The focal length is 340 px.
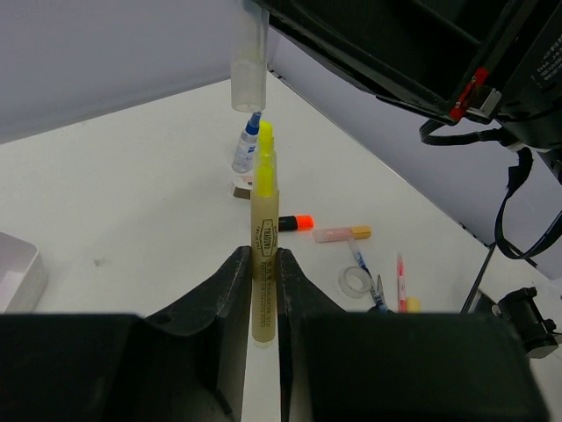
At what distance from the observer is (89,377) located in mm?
30

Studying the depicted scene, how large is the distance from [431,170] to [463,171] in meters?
0.069

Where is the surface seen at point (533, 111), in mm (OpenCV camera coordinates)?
(125, -51, 166)

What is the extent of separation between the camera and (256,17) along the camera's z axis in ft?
0.335

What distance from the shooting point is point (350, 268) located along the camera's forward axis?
58.5 cm

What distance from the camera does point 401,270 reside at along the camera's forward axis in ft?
2.039

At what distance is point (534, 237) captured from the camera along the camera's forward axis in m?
0.731

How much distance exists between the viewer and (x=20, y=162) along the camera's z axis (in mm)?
510

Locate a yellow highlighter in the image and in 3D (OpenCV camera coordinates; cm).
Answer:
(264, 207), at (-0.5, -0.3, 12.7)

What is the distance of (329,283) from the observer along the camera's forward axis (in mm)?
555

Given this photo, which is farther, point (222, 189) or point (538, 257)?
point (538, 257)

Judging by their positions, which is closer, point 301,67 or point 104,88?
point 104,88

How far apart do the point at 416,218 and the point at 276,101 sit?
1.386 feet

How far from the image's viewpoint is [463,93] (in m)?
0.122

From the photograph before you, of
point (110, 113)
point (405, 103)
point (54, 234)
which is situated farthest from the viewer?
point (110, 113)

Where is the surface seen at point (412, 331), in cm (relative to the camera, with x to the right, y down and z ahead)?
(1.3, 1.1, 3.3)

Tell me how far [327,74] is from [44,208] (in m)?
0.692

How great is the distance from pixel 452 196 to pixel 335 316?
86.8 centimetres
